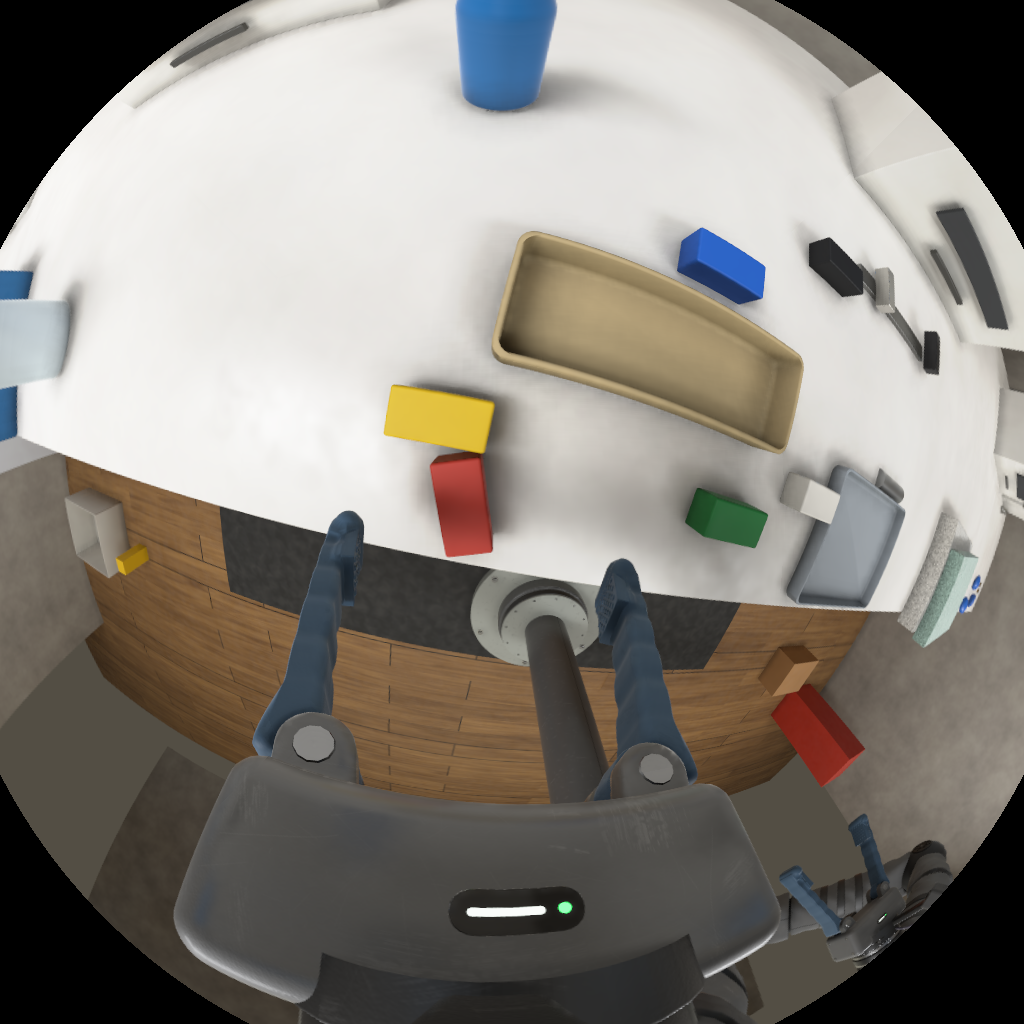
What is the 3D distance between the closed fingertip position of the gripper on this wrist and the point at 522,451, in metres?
0.08

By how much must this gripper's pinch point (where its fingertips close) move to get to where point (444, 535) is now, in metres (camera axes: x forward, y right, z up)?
(0.032, -0.027, 0.012)

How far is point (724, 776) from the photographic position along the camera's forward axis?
2173mm

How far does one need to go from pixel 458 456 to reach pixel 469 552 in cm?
5.9

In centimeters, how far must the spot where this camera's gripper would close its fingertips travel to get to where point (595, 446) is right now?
11.1

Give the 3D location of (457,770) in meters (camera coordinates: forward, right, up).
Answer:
(1.702, -0.335, -1.588)

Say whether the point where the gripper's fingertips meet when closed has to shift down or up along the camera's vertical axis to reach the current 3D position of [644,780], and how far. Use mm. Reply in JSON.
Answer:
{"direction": "down", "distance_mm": 34}

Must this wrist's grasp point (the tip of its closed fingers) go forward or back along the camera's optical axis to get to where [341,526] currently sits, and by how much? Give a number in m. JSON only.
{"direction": "back", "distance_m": 0.029}

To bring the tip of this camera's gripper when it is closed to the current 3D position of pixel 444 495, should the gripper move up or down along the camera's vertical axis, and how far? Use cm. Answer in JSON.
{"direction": "up", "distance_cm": 3.6}

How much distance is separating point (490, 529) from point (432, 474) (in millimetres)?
49

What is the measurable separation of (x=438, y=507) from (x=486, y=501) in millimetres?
29

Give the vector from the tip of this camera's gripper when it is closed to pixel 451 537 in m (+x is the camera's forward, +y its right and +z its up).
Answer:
(0.033, -0.023, 0.011)

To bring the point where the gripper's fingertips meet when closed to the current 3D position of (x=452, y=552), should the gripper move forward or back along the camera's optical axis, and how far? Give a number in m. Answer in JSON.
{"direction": "forward", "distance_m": 0.036}

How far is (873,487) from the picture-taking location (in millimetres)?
230

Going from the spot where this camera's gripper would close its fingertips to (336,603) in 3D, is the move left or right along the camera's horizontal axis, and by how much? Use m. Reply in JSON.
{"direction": "left", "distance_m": 0.048}

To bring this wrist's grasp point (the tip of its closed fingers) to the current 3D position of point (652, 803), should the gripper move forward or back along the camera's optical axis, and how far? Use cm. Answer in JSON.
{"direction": "back", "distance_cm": 13.0}

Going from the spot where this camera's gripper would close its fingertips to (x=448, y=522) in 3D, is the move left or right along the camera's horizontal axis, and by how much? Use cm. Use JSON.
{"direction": "left", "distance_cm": 2.4}

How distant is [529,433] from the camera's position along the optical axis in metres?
0.22

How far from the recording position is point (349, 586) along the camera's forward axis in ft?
0.43

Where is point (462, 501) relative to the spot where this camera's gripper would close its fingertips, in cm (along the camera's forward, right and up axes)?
(2.6, -1.5, 3.2)
